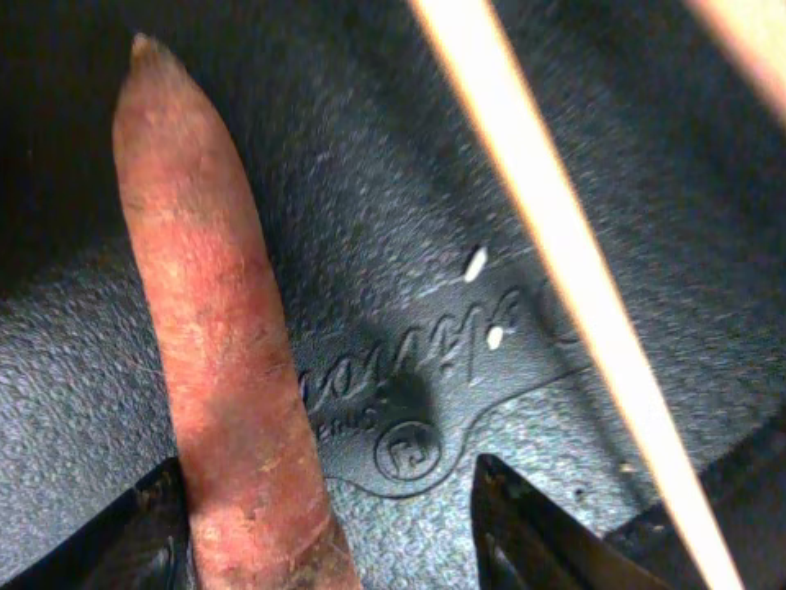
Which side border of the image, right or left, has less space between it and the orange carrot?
left
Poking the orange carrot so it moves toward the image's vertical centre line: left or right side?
left
